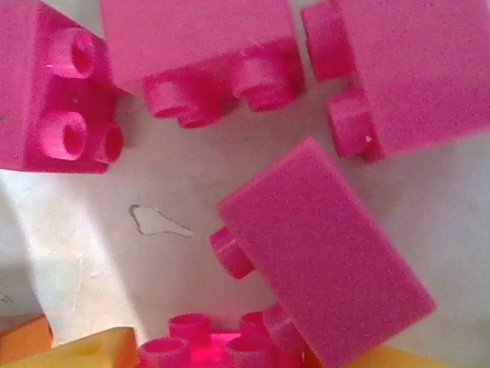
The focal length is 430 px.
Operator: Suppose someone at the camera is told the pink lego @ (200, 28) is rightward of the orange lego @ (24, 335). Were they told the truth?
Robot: Yes.
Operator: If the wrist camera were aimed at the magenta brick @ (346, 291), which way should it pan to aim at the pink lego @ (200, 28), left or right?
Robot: Left.
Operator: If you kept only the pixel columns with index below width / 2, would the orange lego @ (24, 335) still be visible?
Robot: Yes.
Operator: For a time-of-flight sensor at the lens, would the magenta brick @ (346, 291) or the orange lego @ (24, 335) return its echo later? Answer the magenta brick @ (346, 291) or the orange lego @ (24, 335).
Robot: The orange lego.
